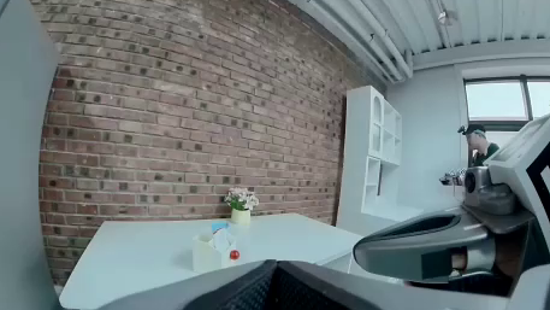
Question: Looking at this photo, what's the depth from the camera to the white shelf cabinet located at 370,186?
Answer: about 152.7 cm

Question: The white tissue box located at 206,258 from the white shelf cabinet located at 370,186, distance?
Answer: about 151.3 cm

